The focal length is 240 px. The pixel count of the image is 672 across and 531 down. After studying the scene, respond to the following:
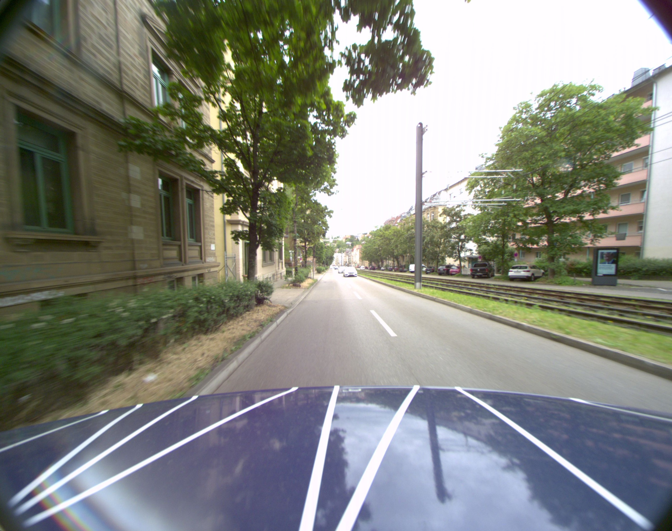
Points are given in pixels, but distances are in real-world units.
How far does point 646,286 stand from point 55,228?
29156 mm

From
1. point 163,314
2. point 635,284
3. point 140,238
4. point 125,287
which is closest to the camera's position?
point 163,314

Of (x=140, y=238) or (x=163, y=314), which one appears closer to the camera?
(x=163, y=314)

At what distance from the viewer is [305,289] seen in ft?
53.4

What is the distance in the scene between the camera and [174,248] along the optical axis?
7994mm

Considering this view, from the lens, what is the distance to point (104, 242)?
556cm

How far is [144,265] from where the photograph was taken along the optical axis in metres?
6.68

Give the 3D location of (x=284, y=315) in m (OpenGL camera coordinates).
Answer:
(-1.74, -1.55, -7.71)

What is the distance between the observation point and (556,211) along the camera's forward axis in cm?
1686

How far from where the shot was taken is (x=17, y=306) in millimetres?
3967

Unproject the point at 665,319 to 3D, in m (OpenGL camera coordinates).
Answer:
(9.25, -1.44, -6.66)

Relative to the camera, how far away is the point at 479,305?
27.1 ft

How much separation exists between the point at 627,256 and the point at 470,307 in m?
26.9

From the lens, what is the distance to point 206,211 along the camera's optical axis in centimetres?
990

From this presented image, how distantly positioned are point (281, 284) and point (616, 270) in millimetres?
28069

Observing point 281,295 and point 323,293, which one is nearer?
point 281,295

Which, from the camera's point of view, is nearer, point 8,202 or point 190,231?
point 8,202

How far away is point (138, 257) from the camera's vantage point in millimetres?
6483

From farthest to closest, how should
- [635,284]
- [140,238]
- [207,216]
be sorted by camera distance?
1. [635,284]
2. [207,216]
3. [140,238]

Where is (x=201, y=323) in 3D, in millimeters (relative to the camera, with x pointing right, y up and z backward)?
(-2466, -1001, -4287)

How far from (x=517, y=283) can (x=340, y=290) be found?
56.8 feet

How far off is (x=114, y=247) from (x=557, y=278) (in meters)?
25.5

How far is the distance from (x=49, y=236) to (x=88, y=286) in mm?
1129
